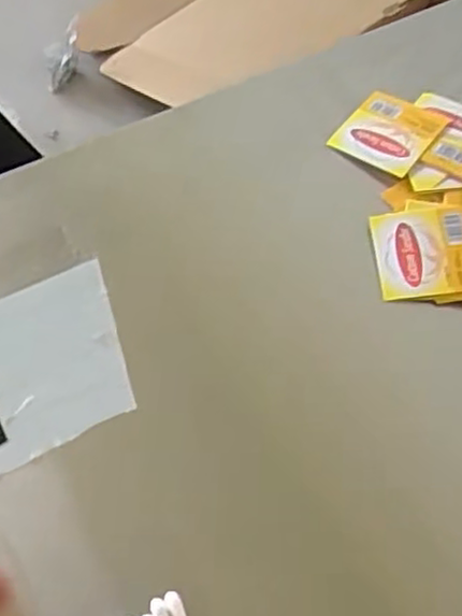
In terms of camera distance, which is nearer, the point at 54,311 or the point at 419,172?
the point at 54,311

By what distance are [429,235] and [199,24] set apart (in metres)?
0.877

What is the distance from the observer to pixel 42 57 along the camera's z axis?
3.277ft

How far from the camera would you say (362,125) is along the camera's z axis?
0.353m

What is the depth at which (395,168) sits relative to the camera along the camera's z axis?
33.4 centimetres

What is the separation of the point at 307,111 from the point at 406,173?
0.223ft

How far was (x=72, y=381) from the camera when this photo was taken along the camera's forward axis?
0.284 metres

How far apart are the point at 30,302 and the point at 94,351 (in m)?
0.034

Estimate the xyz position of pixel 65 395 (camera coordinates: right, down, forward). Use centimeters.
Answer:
(-6.1, 3.2, 28.1)

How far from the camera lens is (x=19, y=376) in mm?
284

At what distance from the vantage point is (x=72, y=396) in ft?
0.921

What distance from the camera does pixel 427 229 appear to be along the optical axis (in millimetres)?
319

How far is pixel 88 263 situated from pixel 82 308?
0.022 m

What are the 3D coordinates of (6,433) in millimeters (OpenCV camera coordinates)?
(-80, 45, 273)

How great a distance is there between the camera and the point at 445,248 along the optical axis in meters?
0.313

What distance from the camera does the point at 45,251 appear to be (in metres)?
0.316

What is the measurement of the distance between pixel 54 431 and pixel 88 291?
0.058 metres

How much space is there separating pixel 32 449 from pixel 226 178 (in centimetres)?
21.5

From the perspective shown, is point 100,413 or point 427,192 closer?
point 100,413

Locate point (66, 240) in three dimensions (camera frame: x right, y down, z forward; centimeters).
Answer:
(-6.9, -2.8, 31.7)

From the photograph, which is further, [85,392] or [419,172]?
[419,172]
